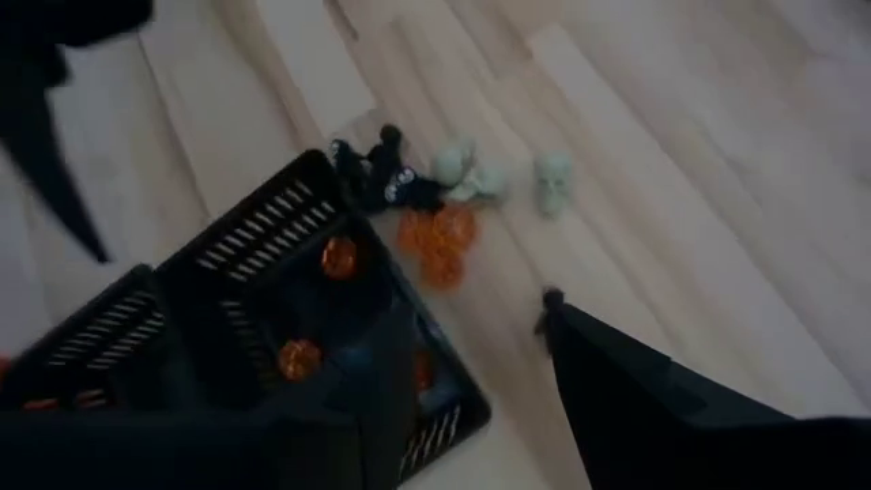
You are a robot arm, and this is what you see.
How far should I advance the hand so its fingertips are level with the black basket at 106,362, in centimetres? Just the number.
13.1
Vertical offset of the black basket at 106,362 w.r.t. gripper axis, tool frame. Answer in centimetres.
10.4 down
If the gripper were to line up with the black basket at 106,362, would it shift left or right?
left
